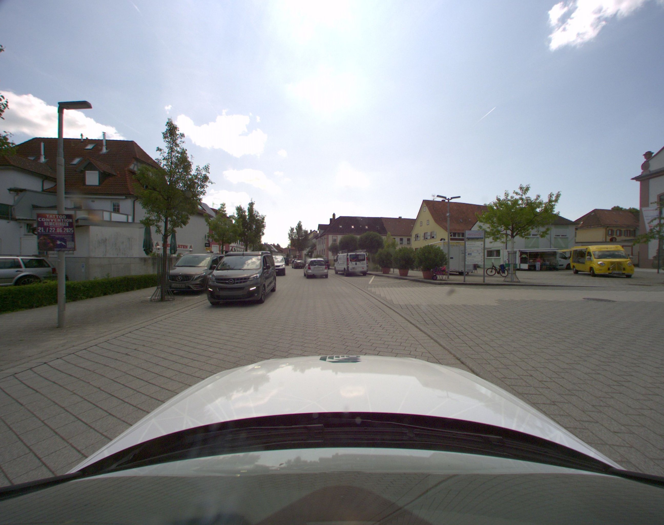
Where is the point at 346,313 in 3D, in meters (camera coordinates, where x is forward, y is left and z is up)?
(7.26, -0.29, -1.52)

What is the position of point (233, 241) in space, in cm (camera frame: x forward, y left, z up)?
(1653, 684, 129)

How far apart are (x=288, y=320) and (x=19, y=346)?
5077 mm

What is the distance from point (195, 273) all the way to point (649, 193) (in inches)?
1942

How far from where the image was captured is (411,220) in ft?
213

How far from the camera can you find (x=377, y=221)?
61798 millimetres

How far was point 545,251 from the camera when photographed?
2870 cm

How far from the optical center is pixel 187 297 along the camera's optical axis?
10611mm

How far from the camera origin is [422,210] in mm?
49116

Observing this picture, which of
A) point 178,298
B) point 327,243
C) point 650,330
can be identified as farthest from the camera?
point 327,243

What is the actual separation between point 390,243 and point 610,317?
39.4 meters

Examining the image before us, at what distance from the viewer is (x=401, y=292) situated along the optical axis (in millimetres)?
11089

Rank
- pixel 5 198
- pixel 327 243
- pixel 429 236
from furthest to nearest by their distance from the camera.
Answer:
pixel 327 243 → pixel 429 236 → pixel 5 198

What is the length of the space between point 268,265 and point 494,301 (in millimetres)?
9009

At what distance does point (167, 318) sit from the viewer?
699 cm

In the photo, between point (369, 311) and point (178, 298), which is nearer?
point (369, 311)

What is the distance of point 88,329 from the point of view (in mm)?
5830

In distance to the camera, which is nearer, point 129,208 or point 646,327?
point 646,327

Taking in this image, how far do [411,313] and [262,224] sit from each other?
1911 cm

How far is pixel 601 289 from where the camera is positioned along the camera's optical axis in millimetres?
11690

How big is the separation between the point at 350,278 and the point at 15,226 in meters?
26.8

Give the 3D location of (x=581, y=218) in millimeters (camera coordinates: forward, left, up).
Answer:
(65094, -64265, 10893)
